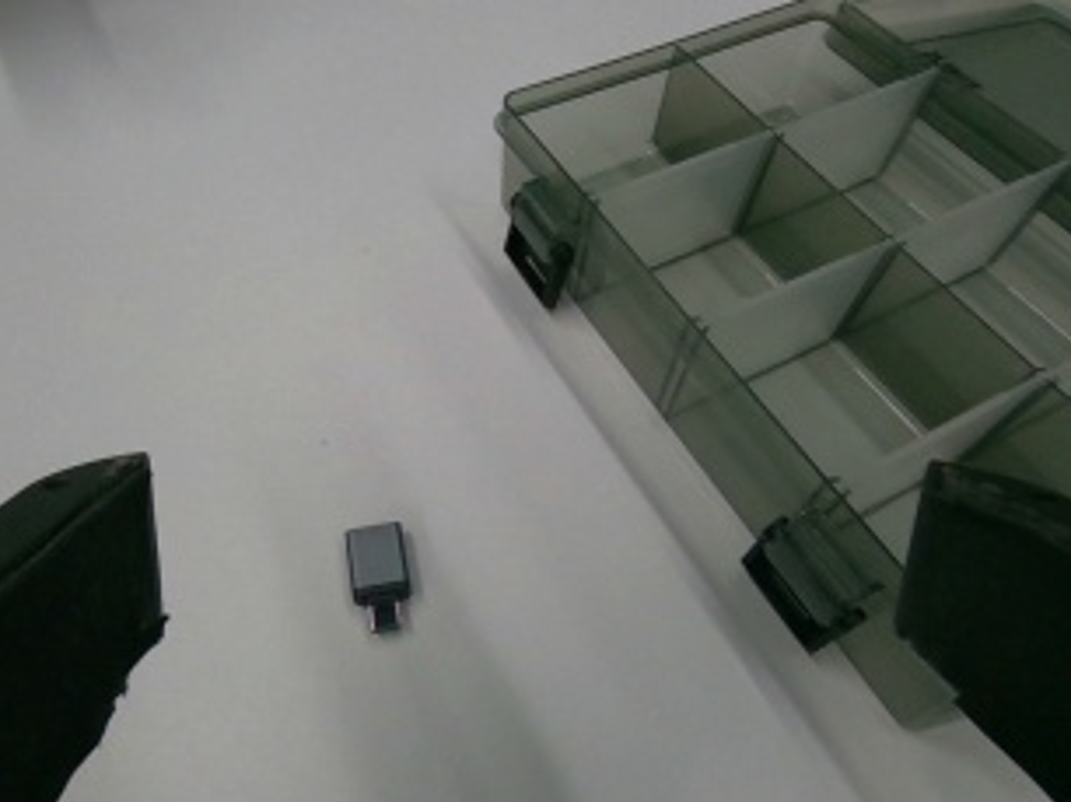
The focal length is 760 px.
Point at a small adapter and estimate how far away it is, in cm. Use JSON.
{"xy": [376, 541], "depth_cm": 19.1}
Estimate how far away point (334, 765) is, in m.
0.171
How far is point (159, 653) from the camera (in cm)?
18.5
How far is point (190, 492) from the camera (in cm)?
20.8
